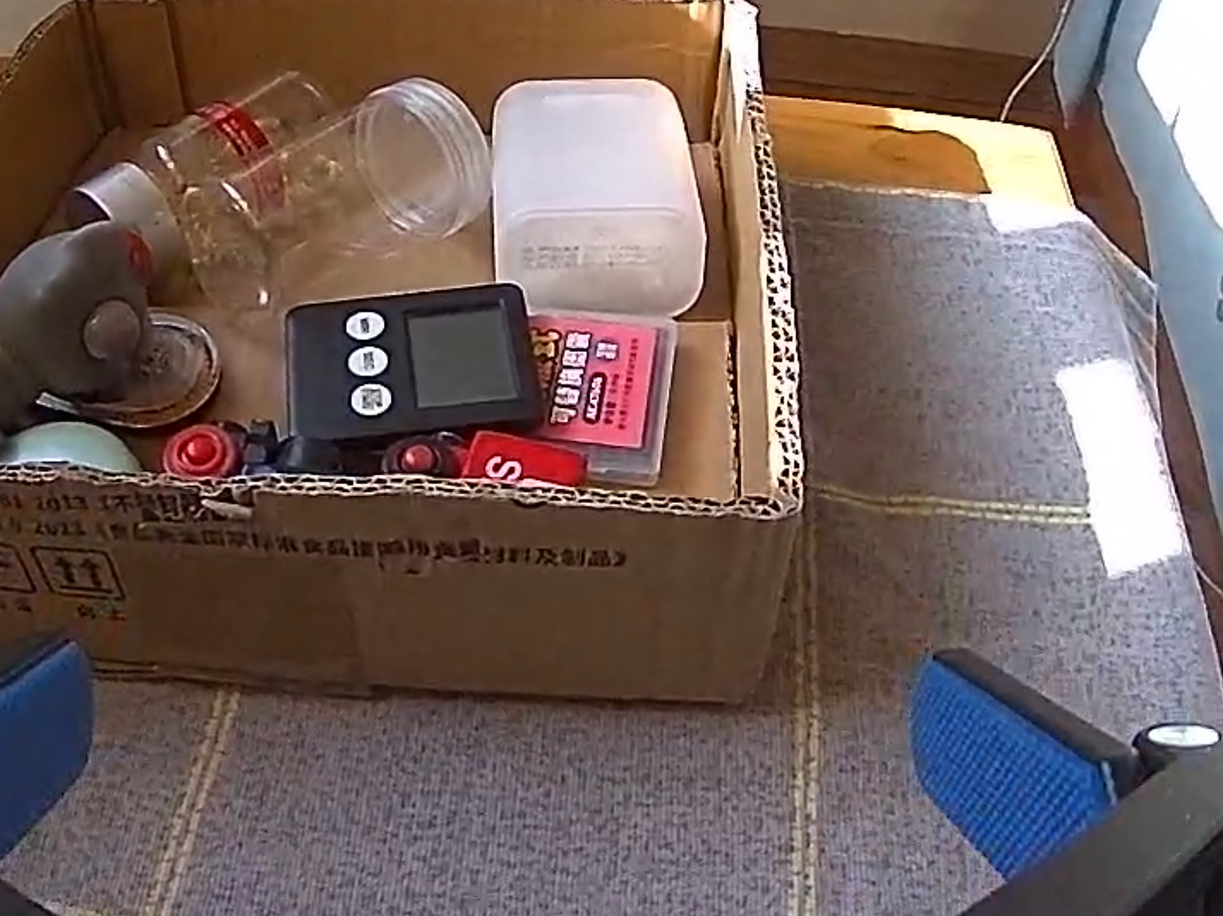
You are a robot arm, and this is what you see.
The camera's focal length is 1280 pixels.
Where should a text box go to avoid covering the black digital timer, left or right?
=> right
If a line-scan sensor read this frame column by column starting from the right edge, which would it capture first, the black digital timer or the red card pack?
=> the red card pack
